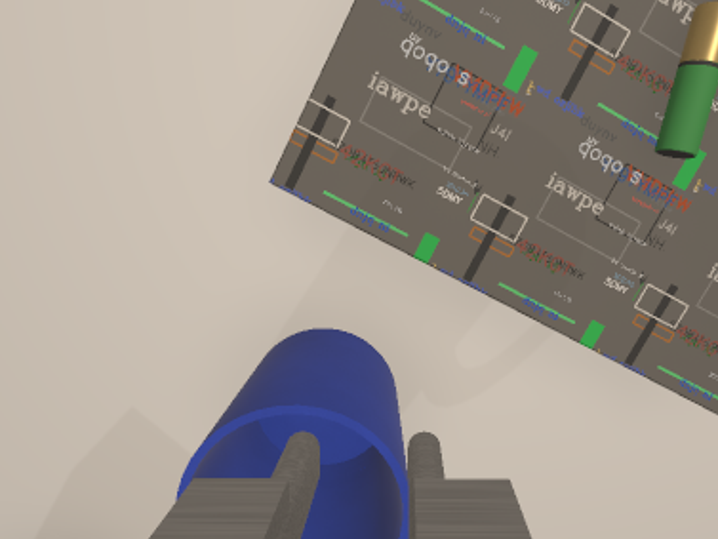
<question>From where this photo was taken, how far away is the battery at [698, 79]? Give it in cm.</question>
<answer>17.8</answer>
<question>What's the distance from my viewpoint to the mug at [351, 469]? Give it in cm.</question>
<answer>26.6</answer>
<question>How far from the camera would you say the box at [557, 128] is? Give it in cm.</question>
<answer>19.4</answer>
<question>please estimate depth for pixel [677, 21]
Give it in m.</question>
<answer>0.189</answer>
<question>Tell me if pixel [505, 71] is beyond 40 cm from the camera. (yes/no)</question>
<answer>no</answer>
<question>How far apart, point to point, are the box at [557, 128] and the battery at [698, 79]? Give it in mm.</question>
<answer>48</answer>
